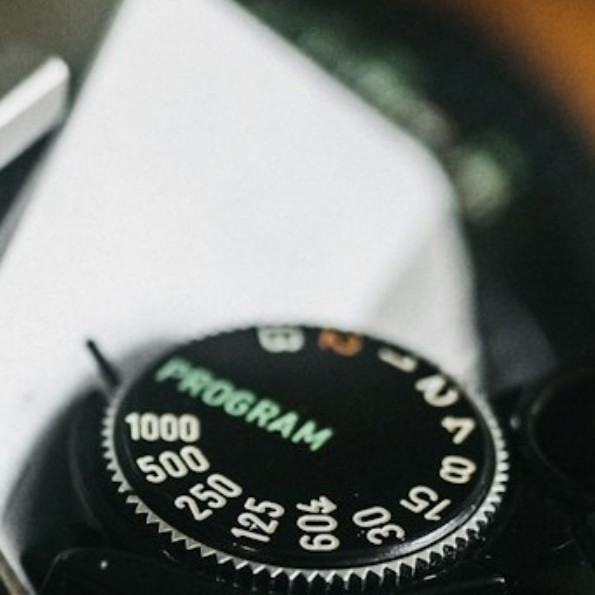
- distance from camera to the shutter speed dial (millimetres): 227
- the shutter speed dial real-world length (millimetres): 21
